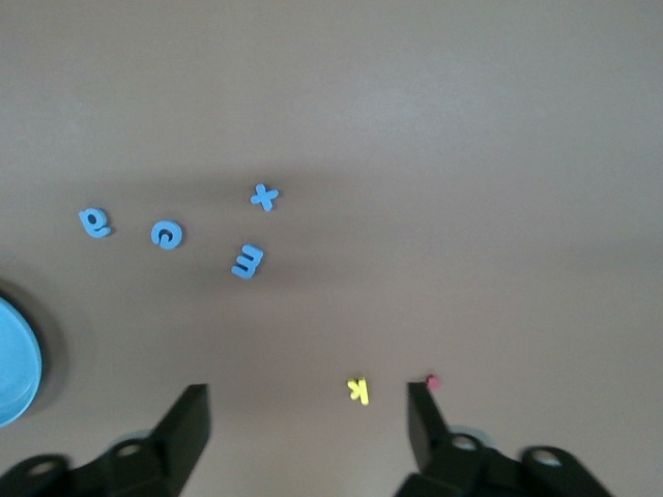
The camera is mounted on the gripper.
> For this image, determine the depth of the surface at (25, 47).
Roughly 40.0cm
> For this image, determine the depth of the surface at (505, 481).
Roughly 9.9cm
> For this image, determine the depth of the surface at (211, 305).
Roughly 47.1cm
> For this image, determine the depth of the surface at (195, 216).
Roughly 44.4cm
